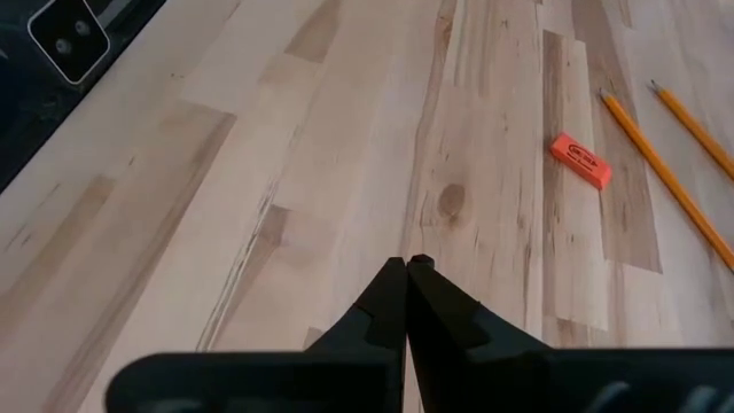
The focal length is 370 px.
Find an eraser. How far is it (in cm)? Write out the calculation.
Position in the image: (569, 150)
Edges: (555, 141), (609, 181)
Apparent size = √((609 − 555)² + (181 − 141)²) = 67 px
Real size ≈ 4.8 cm
Depth = focal length × real size / apparent size = 370 × 4.8 / 67 = 26.5 cm
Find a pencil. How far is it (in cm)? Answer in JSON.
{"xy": [625, 121], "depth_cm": 30.6}
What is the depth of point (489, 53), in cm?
32.4
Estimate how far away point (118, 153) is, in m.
0.223
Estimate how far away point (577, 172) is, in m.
0.276
